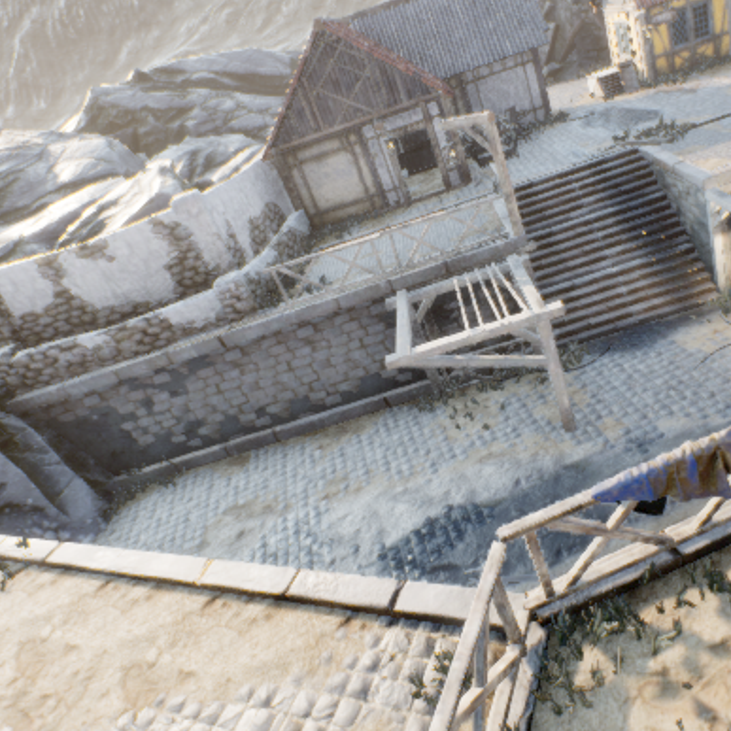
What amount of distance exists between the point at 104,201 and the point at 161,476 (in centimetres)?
1030

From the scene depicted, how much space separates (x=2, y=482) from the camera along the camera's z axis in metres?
15.8

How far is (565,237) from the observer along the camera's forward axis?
16.4m

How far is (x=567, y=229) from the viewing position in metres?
16.6

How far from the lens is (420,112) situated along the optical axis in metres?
18.5

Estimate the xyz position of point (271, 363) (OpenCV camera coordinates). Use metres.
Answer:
(-2.35, -0.11, 16.24)

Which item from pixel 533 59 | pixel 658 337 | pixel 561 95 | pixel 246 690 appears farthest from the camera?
pixel 561 95

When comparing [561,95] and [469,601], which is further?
[561,95]

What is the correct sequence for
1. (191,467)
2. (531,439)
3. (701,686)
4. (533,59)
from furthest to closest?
(533,59), (191,467), (531,439), (701,686)

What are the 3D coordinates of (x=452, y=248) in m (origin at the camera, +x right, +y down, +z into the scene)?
(2.25, -2.98, 14.89)

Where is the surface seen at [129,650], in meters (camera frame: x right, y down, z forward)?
(-2.71, 3.33, 7.80)

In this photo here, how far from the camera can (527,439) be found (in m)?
13.1

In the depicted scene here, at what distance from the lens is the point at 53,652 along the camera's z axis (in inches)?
327

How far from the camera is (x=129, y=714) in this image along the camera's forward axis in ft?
23.0

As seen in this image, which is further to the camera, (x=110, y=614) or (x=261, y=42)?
(x=261, y=42)

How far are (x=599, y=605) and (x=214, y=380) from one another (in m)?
12.8

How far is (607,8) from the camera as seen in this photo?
24202 mm

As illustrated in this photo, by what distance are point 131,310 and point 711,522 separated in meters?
15.1

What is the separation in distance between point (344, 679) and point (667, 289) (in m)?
13.0

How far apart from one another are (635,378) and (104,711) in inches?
449

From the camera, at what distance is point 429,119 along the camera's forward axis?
18532 mm

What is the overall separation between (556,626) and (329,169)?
16.8 metres

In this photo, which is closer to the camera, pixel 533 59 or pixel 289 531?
pixel 289 531
